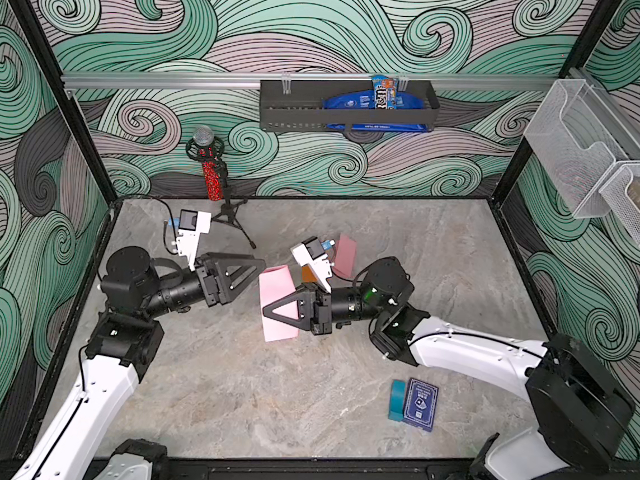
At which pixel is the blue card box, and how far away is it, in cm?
(422, 397), 83.9 cm
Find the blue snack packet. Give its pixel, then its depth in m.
(385, 95), 0.917 m
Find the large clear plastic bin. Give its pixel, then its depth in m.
(576, 142), 0.801 m
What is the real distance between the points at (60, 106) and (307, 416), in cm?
93.1
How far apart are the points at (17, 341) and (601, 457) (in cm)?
98.2
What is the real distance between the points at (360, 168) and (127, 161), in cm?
68.1
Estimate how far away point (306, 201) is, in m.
1.24
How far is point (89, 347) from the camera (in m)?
0.53
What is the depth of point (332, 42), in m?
0.92
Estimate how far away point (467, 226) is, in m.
1.17
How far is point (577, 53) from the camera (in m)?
0.91
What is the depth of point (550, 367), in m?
0.48
